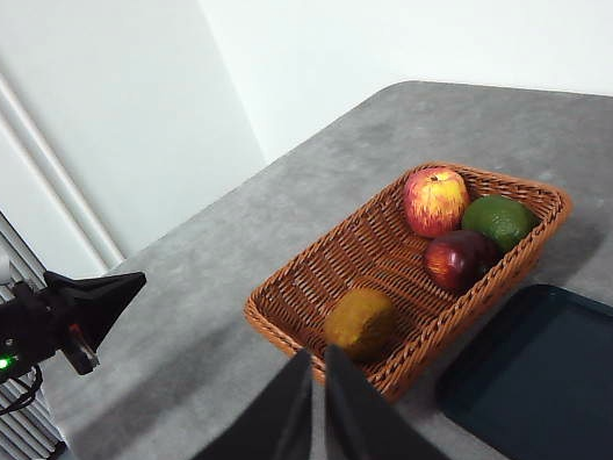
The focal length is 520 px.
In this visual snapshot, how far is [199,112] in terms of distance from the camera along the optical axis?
4.819 feet

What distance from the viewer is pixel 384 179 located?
737 millimetres

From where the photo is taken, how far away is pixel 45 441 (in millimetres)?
1568

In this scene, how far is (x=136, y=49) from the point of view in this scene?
1.333 meters

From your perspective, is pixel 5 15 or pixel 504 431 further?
pixel 5 15

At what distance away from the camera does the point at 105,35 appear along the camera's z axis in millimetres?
1285

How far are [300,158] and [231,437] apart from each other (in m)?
0.817

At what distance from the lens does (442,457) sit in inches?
2.98

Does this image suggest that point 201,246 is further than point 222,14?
No

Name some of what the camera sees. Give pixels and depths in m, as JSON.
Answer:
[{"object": "golden fruit", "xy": [359, 323], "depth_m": 0.461}, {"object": "red-yellow apple", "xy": [434, 200], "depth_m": 0.539}, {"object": "dark red fruit", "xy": [456, 258], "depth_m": 0.469}, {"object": "dark flat tray", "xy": [568, 396], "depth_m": 0.391}, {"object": "green fruit", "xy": [499, 220], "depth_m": 0.488}, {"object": "brown wicker basket", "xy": [318, 265], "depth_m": 0.554}]

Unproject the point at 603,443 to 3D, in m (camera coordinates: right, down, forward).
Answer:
(0.204, 0.147, 0.356)

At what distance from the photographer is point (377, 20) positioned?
0.971 meters

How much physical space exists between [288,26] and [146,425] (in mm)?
930

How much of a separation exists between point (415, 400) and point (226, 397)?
18.3cm

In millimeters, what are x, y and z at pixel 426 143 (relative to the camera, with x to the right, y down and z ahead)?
(180, -130, 783)

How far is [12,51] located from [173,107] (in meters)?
0.386

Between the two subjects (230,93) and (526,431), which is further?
(230,93)

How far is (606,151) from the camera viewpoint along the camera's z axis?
62.3 centimetres
